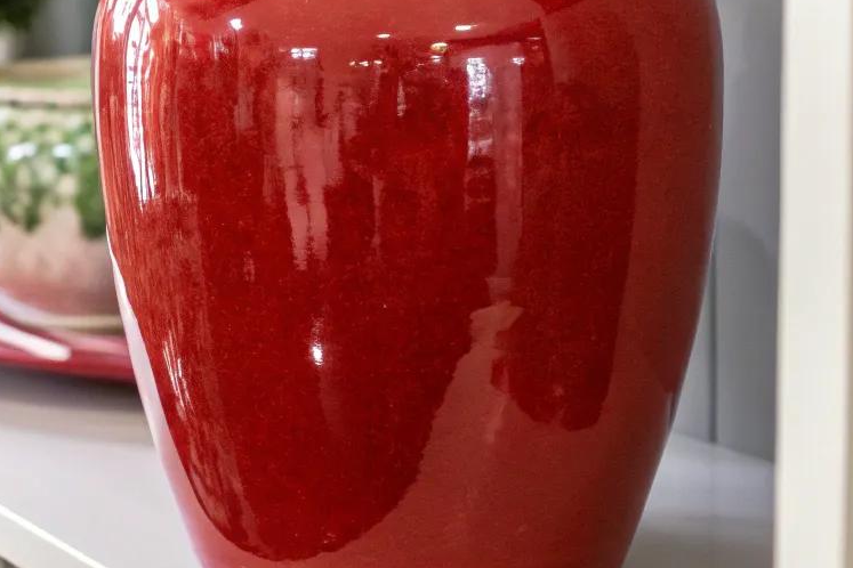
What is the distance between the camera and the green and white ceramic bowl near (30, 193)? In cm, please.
156
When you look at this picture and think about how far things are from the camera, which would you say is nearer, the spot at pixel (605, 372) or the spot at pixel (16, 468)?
spot at pixel (605, 372)
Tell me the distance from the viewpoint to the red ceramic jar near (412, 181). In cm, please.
118
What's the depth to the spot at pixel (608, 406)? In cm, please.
123
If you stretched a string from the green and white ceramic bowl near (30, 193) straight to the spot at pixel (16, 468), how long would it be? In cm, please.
18
